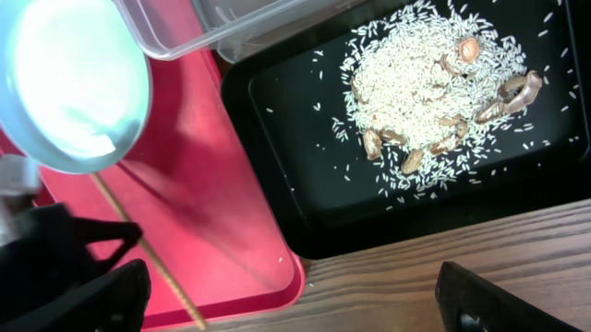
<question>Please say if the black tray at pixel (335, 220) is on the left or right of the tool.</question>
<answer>right</answer>
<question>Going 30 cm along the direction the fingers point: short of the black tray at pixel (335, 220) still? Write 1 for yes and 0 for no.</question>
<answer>0</answer>
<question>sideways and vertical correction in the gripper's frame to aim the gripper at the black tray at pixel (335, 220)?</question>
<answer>right 4.2 cm, down 10.4 cm</answer>
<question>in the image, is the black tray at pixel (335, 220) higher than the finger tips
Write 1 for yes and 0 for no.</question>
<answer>1</answer>
